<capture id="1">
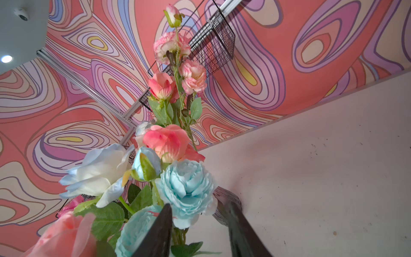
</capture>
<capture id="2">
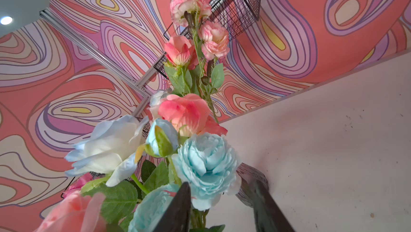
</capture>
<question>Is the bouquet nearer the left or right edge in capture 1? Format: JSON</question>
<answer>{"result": "left"}</answer>
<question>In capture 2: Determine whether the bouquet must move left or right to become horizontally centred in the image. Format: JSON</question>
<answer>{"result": "right"}</answer>
